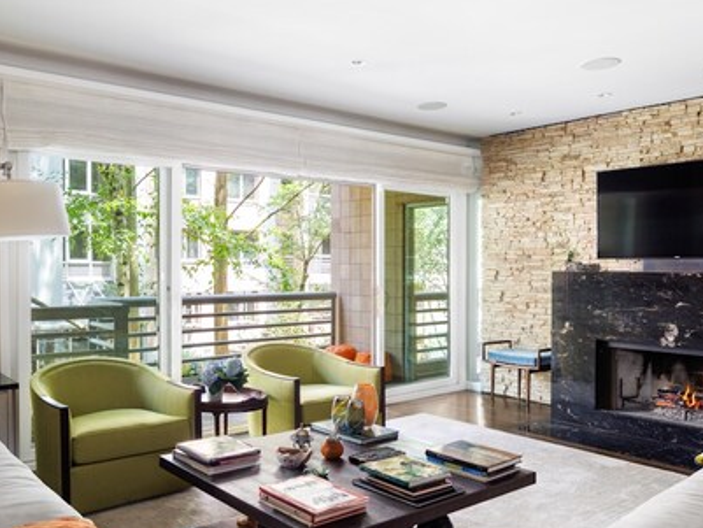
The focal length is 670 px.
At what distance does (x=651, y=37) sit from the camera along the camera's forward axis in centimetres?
379

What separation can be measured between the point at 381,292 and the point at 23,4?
377cm

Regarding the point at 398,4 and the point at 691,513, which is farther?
the point at 398,4

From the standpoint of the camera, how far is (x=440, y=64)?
423 centimetres

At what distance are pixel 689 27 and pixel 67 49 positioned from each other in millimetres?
3418

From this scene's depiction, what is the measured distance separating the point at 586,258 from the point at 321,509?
4.22m

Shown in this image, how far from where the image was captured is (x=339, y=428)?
3.10 meters

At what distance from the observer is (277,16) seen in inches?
133

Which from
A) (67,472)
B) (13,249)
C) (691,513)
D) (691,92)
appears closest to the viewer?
(691,513)

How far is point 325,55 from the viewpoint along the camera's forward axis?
13.1ft

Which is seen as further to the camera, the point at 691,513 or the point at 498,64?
the point at 498,64

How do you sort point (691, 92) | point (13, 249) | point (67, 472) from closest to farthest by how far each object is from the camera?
point (67, 472) < point (13, 249) < point (691, 92)

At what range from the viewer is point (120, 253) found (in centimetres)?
443

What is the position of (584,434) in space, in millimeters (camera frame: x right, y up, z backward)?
(1689, -1238, -4926)

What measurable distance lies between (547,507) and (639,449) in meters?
1.52

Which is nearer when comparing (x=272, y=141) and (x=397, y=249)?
(x=272, y=141)

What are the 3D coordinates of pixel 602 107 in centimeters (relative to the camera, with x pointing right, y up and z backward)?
(196, 122, -539)

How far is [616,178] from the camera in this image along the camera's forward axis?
211 inches

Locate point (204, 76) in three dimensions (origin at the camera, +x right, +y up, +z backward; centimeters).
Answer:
(-97, 123, -437)

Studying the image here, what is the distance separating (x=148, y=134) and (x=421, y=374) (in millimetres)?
3479

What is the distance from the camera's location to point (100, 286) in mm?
4316

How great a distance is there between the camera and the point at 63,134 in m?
3.90

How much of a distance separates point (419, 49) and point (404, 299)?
2.84 m
